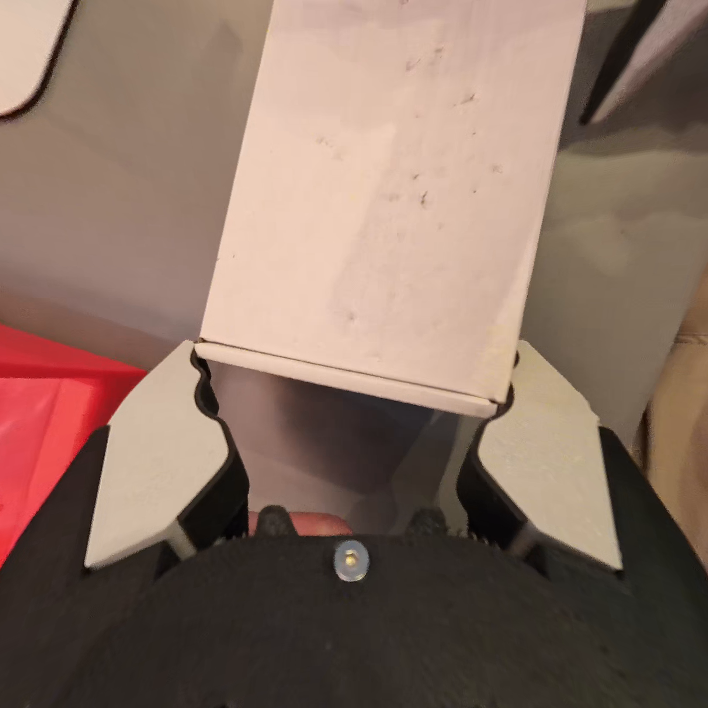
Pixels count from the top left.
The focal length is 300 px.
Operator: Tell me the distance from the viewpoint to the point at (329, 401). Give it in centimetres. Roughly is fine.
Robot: 16 centimetres
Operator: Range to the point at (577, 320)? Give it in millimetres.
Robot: 163 millimetres
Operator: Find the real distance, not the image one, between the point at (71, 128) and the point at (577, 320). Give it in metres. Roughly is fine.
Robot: 0.29 metres
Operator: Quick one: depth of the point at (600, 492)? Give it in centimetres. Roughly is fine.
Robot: 6 centimetres
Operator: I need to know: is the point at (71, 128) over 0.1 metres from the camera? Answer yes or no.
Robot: yes
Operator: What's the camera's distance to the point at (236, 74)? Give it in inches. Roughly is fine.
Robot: 6 inches
